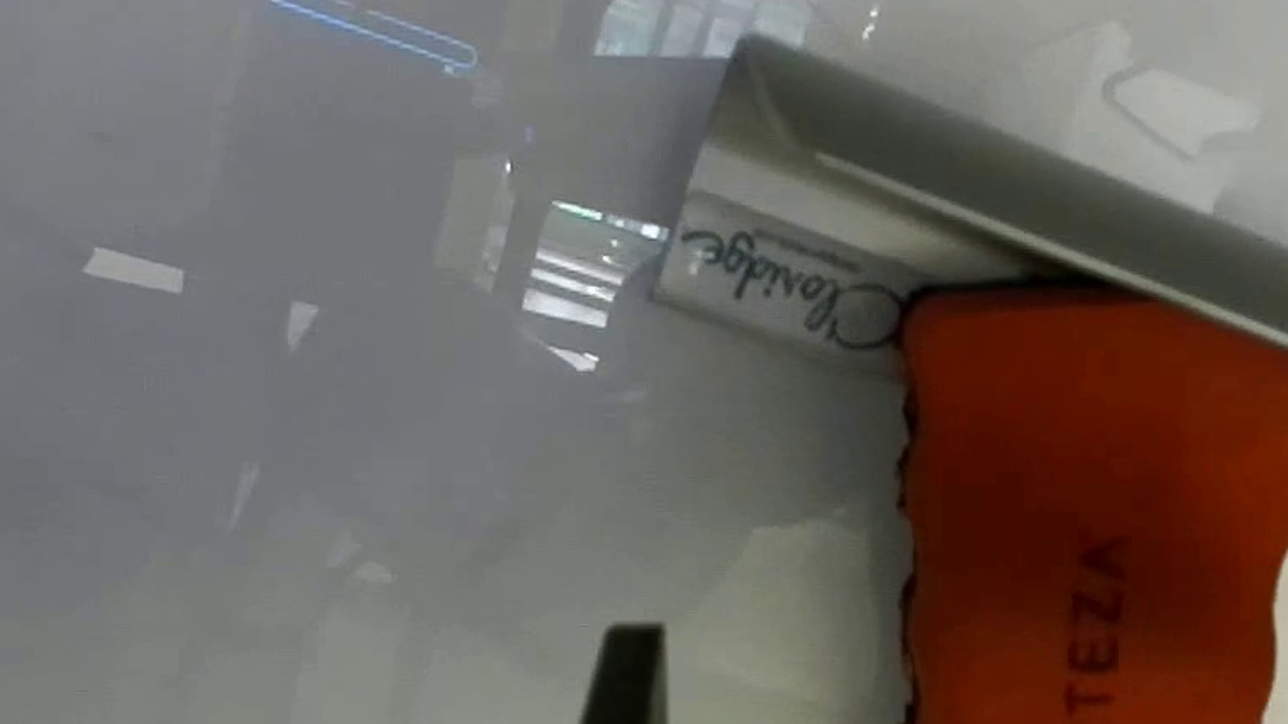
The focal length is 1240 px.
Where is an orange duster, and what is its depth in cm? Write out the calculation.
Location: (1102, 594)
Endpoints: (904, 621), (1274, 618)
Size in the image = sqrt((1274 - 904)^2 + (621 - 618)^2) = 370 px
Actual size ≈ 5.3 cm
Depth = focal length * actual size / size in the image = 1240 * 5.3 / 370 = 17.8 cm
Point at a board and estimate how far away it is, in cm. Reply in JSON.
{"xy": [431, 507], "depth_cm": 20.5}
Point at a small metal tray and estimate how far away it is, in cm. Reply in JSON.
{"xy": [1024, 195], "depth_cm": 13.6}
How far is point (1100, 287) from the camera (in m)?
0.172
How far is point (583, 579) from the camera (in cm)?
21.1
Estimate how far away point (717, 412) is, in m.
0.201
